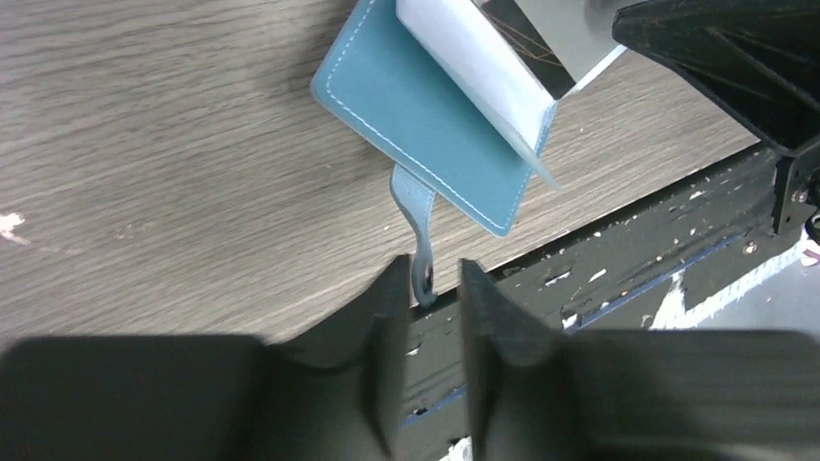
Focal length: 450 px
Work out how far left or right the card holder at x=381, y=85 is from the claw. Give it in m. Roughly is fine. 0.02 m to the left
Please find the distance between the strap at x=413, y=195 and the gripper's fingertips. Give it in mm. around 34 mm
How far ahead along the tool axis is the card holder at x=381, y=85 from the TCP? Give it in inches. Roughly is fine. around 2 in
